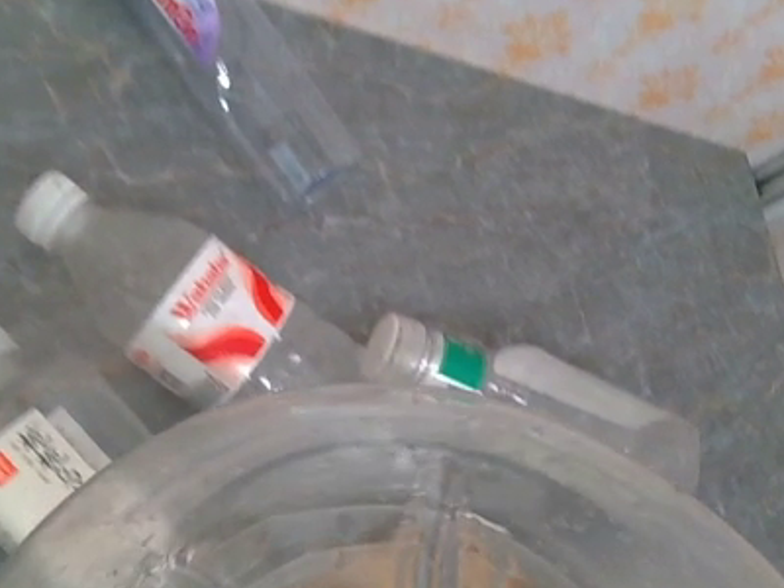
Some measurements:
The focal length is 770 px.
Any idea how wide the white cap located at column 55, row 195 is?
~2.0 centimeters
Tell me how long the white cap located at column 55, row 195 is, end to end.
~3.1 centimeters
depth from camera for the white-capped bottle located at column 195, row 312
~32.8 centimeters
